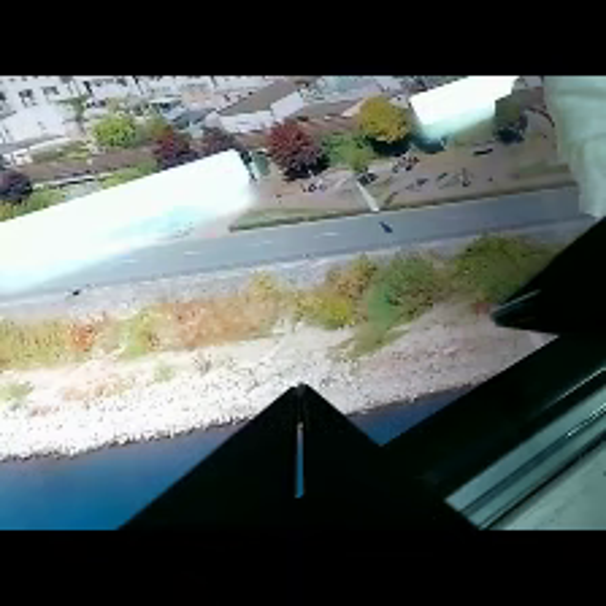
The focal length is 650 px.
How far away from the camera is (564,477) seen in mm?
507

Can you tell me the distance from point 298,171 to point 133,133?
0.413ft

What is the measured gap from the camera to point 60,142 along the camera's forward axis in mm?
462

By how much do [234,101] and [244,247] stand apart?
0.13 metres

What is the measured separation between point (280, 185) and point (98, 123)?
0.459 feet

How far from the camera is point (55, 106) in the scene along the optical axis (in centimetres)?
47.0

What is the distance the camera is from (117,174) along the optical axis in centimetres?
46.4

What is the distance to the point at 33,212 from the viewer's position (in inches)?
17.20

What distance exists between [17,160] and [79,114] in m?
0.06

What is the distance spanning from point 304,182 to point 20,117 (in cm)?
20.9

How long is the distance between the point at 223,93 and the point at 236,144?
0.05 meters

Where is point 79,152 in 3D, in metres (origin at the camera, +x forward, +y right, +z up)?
(0.463, -0.145, 0.115)

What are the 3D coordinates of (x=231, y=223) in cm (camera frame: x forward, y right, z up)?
(46.6, -3.7, 6.5)

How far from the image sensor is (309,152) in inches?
19.95

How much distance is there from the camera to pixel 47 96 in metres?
0.47

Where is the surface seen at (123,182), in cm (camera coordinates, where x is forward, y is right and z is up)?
(46.2, -11.3, 9.3)

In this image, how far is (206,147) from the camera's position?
490mm

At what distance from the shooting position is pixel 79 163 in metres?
0.46
